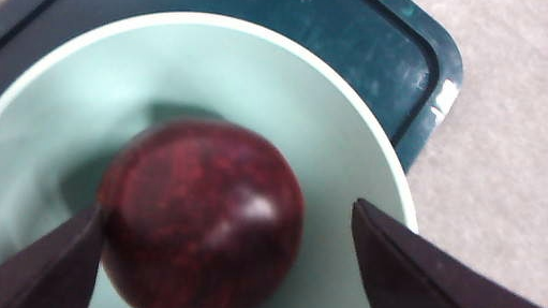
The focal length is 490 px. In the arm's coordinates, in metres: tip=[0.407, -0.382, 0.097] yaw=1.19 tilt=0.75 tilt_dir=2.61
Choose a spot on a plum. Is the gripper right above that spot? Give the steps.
Plum: pixel (200, 217)
Going straight down, the gripper lands at: (234, 215)
Offset right in the image ≈ -0.009 m
Offset up in the image ≈ -0.001 m
Image right, in the arm's axes = (cos(yaw), sin(yaw)) = (cos(1.19), sin(1.19)) = (0.372, 0.928)
Image up, in the arm's axes = (-sin(yaw), cos(yaw)) = (-0.928, 0.372)
Move = offset right × image right + offset up × image up = -0.009 × (0.372, 0.928) + (-0.001) × (-0.928, 0.372) = (-0.002, -0.009) m
Target = tip + move = (0.407, -0.382) + (-0.002, -0.009) = (0.405, -0.391) m
Distance to move = √((-0.002)² + (-0.009)²) = 0.009 m
Lined up (within 0.02 m)? 0.009 < 0.02, so yes
